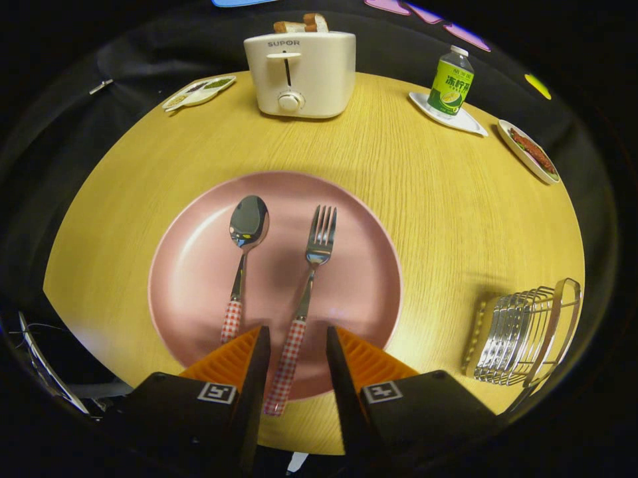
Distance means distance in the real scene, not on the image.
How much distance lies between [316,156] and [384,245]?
14.0cm

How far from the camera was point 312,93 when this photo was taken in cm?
21.4

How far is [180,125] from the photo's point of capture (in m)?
0.279

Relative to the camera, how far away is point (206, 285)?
0.530 ft

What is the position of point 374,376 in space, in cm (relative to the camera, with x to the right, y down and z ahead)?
(2.8, 7.3, 8.0)

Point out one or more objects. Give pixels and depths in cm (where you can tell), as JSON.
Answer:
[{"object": "wooden table", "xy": [456, 199], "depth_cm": 20.7}, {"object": "fork", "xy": [306, 293], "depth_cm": 15.8}, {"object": "pink plate", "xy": [362, 226], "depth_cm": 17.7}, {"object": "white toaster", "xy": [300, 74]}, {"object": "wire cutlery holder", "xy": [526, 335]}, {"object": "green bottle", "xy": [450, 83]}]

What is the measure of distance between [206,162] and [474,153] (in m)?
0.387

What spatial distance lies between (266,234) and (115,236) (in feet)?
0.678

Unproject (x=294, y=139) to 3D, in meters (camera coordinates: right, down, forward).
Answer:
(-0.028, -0.143, 0.243)

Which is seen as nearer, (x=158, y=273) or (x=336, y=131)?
(x=158, y=273)

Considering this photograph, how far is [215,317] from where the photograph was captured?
15.1 centimetres

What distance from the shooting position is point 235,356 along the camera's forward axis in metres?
0.098

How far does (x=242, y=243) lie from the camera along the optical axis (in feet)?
0.560

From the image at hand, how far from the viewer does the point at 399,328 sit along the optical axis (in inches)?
6.13

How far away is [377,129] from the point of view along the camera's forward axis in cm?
25.6

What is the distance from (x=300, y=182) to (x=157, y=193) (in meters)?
0.182

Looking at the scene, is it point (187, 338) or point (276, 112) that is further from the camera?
point (276, 112)

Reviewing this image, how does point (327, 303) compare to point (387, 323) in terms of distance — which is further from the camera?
point (327, 303)
